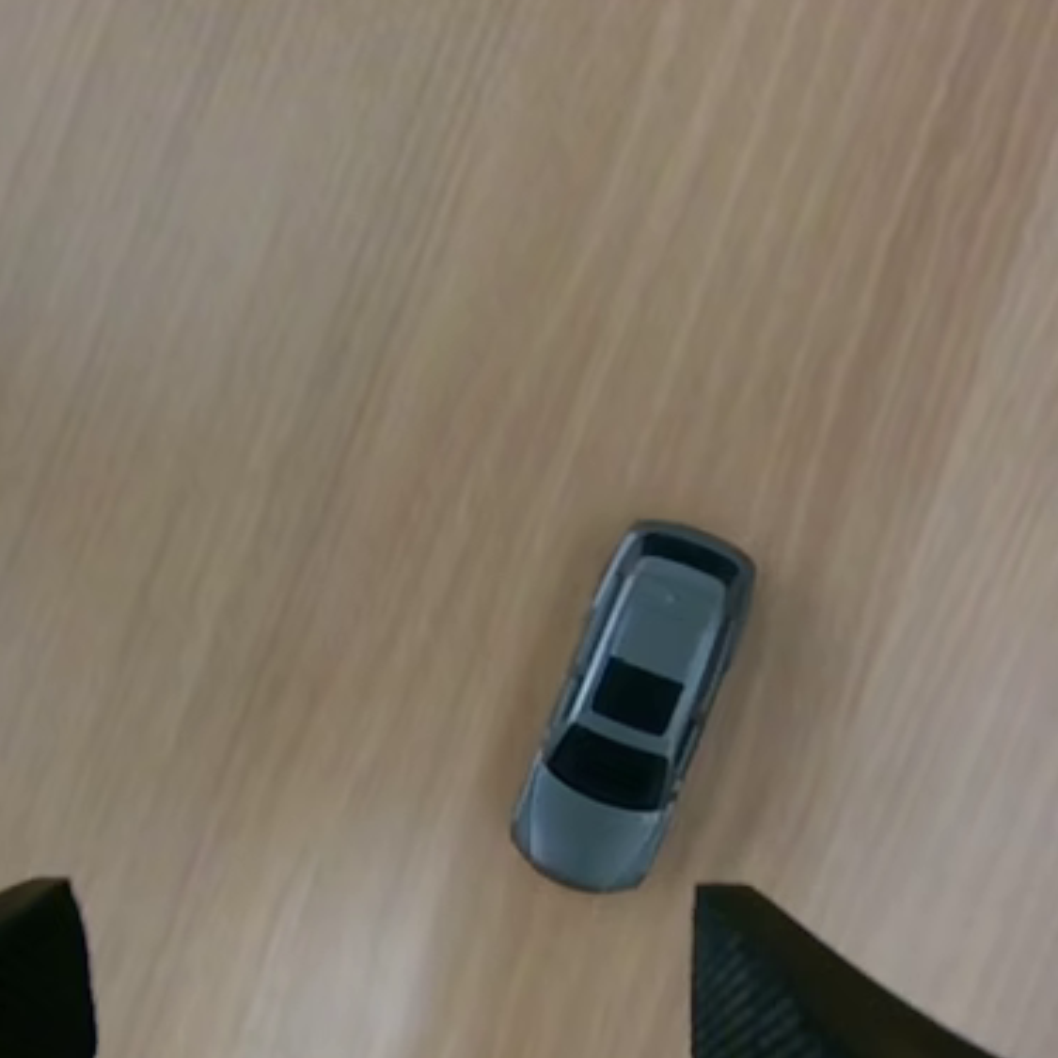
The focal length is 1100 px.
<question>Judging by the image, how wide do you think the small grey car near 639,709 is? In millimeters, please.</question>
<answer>Approximately 25 millimeters.</answer>
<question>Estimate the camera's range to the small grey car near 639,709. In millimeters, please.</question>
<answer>Approximately 192 millimeters.</answer>
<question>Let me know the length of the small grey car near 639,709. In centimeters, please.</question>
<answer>Approximately 6.9 centimeters.</answer>
